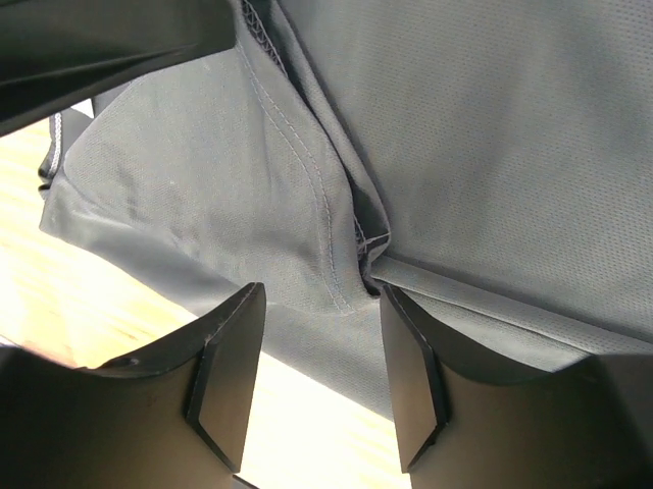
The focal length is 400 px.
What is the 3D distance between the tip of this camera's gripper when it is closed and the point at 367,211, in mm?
45

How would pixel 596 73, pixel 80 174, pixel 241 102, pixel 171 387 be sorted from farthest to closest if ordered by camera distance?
pixel 80 174
pixel 241 102
pixel 596 73
pixel 171 387

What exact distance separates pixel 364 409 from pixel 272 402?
7.3 centimetres

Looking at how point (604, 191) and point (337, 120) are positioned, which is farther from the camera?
point (337, 120)

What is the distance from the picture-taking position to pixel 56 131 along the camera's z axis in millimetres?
252

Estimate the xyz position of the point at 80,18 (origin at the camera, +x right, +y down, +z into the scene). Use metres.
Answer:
(-0.057, -0.052, 0.091)

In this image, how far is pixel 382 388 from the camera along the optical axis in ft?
0.69

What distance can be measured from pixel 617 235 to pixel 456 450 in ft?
0.36

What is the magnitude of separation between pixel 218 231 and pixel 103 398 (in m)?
0.17

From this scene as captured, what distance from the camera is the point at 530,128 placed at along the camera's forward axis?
13.4cm

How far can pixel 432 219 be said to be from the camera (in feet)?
0.54

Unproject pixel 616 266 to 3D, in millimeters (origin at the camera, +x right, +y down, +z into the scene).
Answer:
(102, 8, 140)

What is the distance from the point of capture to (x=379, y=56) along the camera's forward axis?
146 mm

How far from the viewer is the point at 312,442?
0.894 ft

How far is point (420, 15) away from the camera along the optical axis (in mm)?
134

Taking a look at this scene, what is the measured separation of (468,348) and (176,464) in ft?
0.20

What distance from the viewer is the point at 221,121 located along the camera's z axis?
18.7cm

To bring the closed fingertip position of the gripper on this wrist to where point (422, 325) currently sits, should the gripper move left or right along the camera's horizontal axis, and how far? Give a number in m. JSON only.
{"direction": "right", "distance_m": 0.027}

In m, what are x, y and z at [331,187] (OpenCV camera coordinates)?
(0.001, -0.024, 0.172)

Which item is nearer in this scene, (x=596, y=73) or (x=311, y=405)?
(x=596, y=73)

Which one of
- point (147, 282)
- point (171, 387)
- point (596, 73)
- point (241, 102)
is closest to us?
point (171, 387)

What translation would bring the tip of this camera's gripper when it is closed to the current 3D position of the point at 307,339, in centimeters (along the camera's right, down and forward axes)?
(-0.9, 3.5, 7.3)

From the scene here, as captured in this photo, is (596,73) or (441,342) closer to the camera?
(441,342)

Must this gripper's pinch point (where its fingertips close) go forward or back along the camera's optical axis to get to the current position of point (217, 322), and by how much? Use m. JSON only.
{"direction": "back", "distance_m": 0.048}

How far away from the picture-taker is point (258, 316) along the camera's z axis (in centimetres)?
13.5

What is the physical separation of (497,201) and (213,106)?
5.19 inches

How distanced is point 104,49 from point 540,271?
159 millimetres
